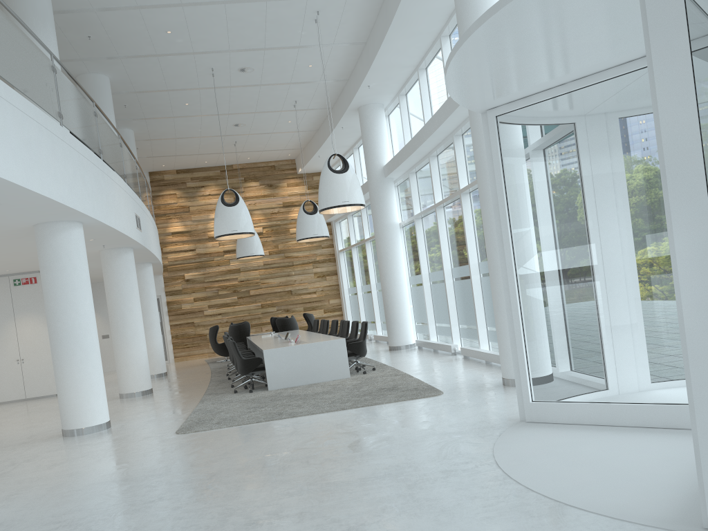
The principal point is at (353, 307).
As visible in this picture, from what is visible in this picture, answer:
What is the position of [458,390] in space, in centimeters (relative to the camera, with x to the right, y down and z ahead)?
(145, 114, 847)

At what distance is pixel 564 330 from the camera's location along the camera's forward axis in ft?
19.0

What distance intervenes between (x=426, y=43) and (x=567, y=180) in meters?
7.40

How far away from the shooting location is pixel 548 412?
5942mm

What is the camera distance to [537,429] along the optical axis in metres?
5.77

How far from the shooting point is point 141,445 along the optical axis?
7.52 metres

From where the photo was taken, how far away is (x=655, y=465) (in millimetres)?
4349

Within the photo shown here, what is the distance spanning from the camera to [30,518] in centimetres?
506

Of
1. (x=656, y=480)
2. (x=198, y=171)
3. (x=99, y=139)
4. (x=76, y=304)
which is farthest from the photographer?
(x=198, y=171)

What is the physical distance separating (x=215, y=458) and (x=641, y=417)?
13.5ft

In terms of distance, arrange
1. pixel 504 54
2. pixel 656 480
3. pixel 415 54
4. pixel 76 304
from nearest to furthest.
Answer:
pixel 656 480, pixel 504 54, pixel 76 304, pixel 415 54

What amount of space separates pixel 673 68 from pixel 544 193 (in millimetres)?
2738

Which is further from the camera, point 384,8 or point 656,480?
point 384,8

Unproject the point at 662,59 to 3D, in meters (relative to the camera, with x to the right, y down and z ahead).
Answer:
(1.55, -1.25, 3.09)

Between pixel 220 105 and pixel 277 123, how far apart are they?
8.03ft

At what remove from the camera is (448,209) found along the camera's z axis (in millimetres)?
12797

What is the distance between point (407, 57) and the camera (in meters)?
12.4

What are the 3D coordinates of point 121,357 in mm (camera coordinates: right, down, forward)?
(-4790, 1011, 12623)

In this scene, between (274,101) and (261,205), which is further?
(261,205)

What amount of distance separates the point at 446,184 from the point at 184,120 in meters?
7.78

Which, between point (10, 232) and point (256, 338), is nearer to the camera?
point (10, 232)

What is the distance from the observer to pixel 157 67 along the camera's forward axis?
41.6 ft

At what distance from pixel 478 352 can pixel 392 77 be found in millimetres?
6529
